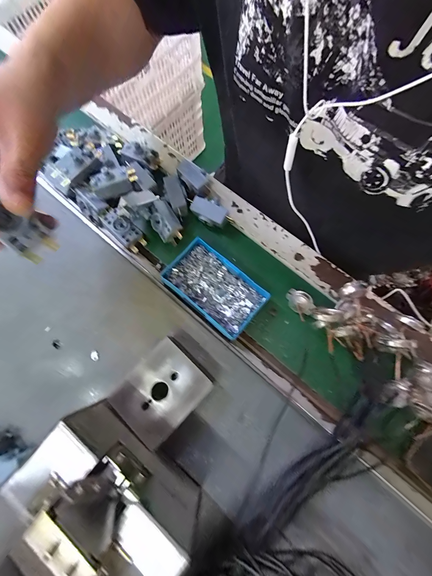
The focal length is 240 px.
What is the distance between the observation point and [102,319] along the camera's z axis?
272mm

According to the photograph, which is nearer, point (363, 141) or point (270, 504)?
point (363, 141)

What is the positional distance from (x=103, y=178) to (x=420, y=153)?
1.040 ft

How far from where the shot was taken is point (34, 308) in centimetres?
28.0

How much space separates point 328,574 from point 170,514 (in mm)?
149

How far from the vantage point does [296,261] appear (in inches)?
12.37

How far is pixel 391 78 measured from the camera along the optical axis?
151mm

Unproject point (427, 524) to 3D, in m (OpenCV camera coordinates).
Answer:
(0.205, 0.229, 0.235)

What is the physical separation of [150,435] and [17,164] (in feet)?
0.762

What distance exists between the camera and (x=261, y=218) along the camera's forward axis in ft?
1.080

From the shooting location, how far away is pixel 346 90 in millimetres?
179

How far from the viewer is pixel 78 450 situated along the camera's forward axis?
0.170 metres

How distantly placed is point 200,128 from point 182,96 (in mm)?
208

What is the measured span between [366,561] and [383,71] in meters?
0.381

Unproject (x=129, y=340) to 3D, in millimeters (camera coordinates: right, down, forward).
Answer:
(-94, 57, 265)

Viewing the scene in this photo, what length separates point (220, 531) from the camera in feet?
0.701

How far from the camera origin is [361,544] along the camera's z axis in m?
0.217

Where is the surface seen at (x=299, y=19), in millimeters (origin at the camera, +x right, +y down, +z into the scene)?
(55, -177, 160)

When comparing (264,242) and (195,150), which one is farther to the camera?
(195,150)

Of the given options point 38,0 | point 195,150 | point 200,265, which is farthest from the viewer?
point 195,150

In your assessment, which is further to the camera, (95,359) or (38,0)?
(38,0)

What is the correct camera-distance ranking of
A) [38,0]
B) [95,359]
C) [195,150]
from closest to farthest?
[95,359], [38,0], [195,150]

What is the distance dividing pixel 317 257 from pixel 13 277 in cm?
37.9
